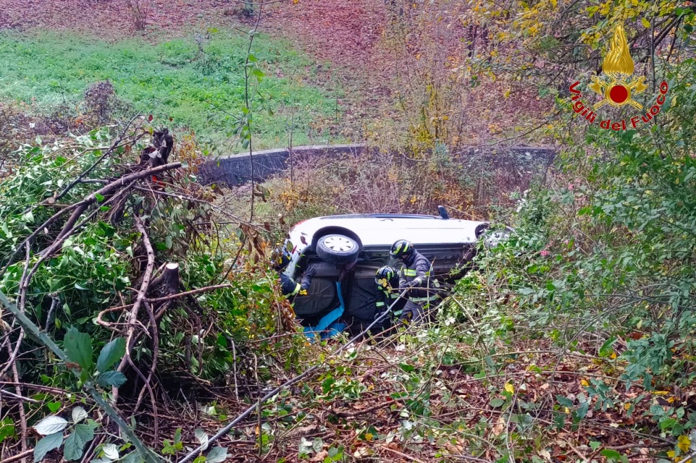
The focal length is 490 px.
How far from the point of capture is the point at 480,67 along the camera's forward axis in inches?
214

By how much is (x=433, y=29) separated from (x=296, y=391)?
32.3 ft

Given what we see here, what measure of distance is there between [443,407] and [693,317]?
4.97ft

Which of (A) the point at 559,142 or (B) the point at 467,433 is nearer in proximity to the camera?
(B) the point at 467,433

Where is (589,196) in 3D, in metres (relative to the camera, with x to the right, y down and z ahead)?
(1.68, -0.24, 3.43)

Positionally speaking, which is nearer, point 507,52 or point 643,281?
point 643,281

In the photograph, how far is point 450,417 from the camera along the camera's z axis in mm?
3123

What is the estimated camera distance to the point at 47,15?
48.7 feet

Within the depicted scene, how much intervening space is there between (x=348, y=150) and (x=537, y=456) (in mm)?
9171

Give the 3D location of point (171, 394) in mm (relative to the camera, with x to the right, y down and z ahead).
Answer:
(-1032, 957, 2881)

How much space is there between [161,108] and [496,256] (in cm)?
991

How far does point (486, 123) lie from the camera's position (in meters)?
10.4

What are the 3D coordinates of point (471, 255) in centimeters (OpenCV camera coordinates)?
(166, 32, 661)

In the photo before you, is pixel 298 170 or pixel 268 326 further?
pixel 298 170

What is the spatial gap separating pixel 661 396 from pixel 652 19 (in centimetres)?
271

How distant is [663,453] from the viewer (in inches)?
105

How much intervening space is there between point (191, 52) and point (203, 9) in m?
1.76

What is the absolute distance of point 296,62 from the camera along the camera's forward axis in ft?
48.5

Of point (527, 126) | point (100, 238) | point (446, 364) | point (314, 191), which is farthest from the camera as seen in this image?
point (314, 191)

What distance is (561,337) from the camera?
3268 mm

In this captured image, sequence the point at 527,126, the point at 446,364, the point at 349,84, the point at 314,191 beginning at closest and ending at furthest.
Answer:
1. the point at 446,364
2. the point at 527,126
3. the point at 314,191
4. the point at 349,84

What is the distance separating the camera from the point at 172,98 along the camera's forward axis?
12734mm

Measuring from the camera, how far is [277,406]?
9.61 ft
